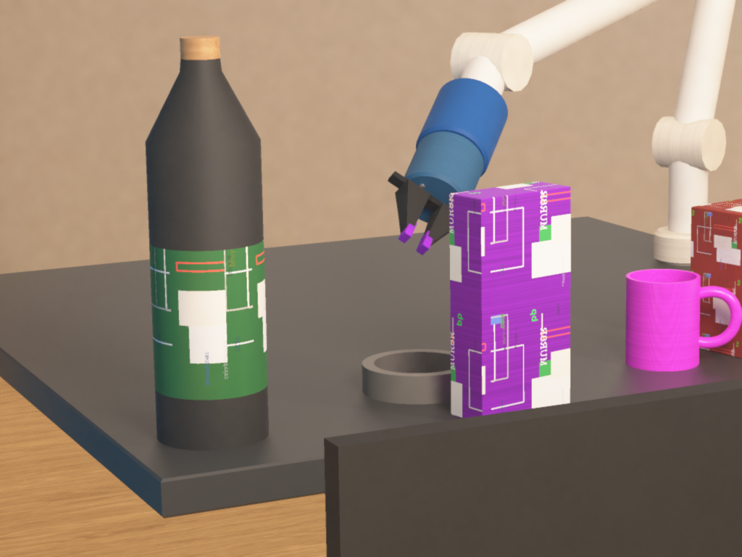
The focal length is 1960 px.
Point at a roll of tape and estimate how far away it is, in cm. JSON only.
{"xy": [405, 386], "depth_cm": 161.6}
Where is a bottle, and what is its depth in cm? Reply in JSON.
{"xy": [206, 261], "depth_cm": 146.6}
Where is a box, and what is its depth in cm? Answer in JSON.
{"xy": [509, 298], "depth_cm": 155.1}
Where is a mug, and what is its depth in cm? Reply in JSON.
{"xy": [670, 319], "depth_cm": 170.3}
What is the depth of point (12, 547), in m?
3.589
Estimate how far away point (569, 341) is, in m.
1.597
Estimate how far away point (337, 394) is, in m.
1.655
